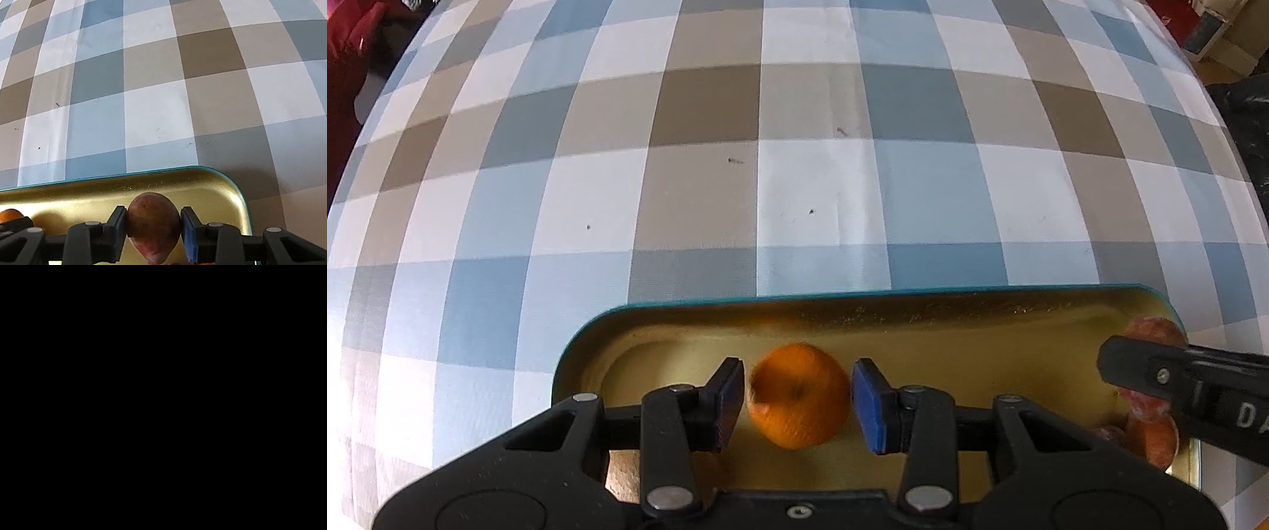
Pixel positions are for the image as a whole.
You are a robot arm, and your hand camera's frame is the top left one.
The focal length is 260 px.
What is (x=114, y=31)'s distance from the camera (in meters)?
0.32

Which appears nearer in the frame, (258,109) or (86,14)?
(258,109)

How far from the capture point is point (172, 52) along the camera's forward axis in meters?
0.28

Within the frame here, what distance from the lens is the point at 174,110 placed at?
251 mm

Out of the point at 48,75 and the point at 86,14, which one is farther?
the point at 86,14

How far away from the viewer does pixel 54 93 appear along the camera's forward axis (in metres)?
0.30

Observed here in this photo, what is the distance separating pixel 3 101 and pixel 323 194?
1.267 feet

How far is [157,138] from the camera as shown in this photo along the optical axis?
0.24 metres

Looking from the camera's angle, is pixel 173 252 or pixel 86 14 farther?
pixel 86 14

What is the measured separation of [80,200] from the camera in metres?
0.23

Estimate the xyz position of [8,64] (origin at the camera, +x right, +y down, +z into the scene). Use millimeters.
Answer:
(-236, -109, 350)

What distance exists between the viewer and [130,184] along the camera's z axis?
0.21m

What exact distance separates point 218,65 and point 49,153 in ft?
0.65

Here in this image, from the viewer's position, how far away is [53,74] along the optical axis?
1.021ft

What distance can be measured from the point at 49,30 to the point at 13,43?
0.257 feet

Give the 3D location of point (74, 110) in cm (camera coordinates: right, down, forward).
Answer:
(-9.5, -2.4, 27.7)

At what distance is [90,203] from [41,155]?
85 millimetres
